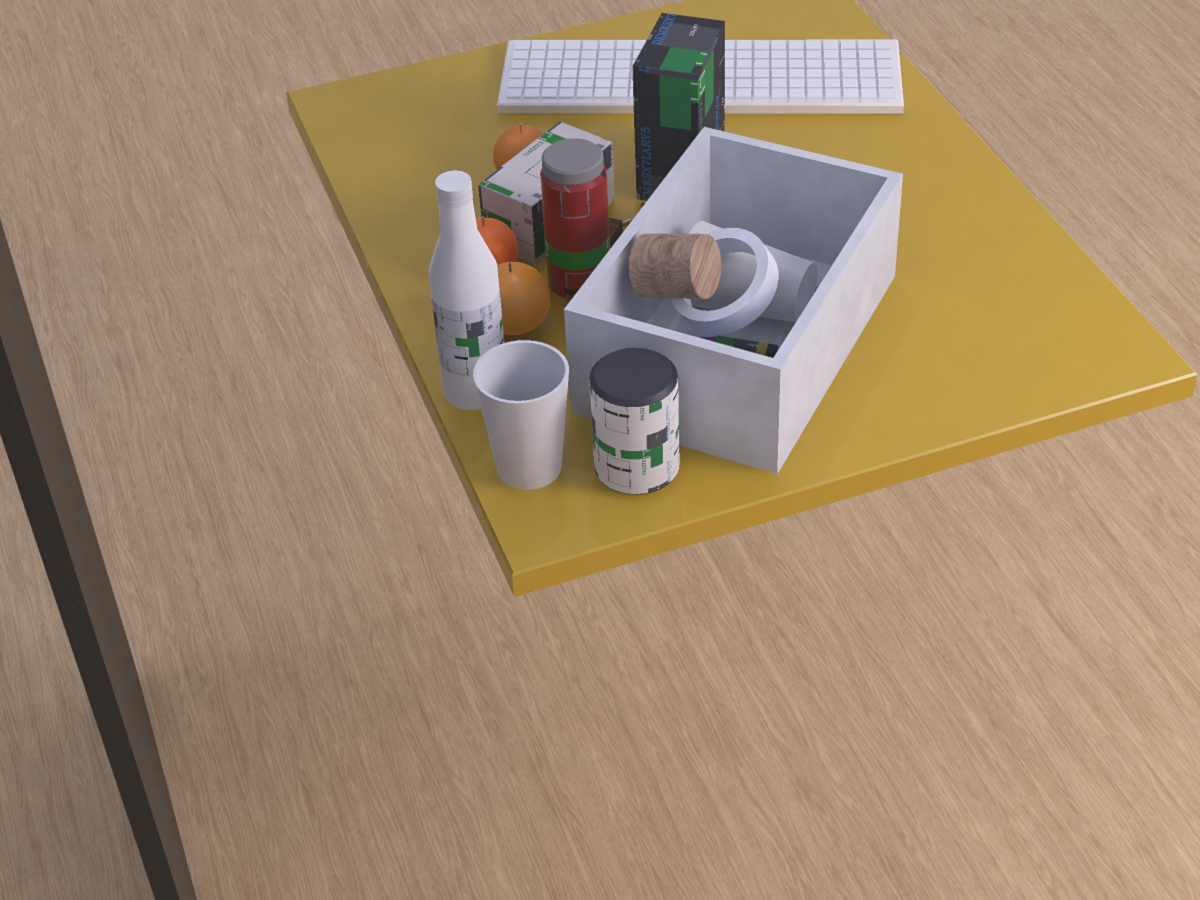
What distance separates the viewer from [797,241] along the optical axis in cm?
193.3

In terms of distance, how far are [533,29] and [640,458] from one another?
2.35 m

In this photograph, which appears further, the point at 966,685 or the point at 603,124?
the point at 966,685

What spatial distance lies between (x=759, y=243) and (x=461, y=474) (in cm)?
33.6

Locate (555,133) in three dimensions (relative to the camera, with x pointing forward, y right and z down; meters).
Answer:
(1.994, -0.045, -0.317)

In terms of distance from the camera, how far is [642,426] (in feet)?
5.43

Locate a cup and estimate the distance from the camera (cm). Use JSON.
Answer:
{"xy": [527, 423], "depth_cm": 166.1}

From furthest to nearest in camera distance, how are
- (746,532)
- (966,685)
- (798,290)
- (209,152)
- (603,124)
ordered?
(209,152)
(746,532)
(966,685)
(603,124)
(798,290)

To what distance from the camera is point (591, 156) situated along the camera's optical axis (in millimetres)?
1824

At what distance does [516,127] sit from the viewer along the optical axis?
6.670 feet

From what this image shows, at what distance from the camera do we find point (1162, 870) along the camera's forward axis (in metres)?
2.41

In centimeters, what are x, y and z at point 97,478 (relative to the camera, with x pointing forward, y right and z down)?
(299.4, -75.5, 4.3)

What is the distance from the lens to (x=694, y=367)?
168.9 cm

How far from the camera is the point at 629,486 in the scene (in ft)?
5.59

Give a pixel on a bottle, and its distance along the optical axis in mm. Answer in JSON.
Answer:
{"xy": [462, 291], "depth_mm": 1710}

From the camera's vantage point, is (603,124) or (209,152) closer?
(603,124)

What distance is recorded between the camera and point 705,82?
194.0cm

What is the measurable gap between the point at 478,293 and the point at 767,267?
0.26 m

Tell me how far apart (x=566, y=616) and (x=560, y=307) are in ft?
3.03
